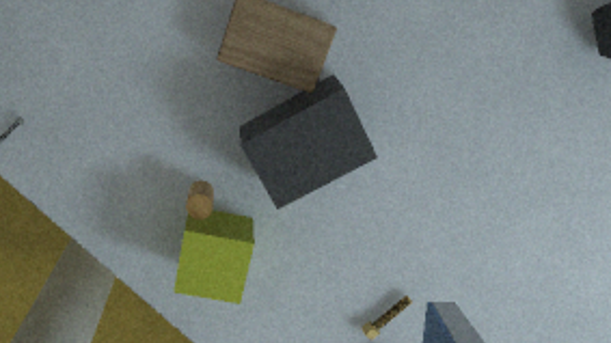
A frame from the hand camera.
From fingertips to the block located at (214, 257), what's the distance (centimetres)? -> Around 27.8 centimetres to the block located at (214, 257).
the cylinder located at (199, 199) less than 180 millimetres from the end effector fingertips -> no
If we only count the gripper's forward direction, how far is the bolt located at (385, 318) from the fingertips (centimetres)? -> 30.5 centimetres.
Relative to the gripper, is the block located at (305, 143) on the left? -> no
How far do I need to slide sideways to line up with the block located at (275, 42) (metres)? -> I'd say 0.024 metres right.
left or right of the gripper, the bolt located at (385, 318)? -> Looks like right.
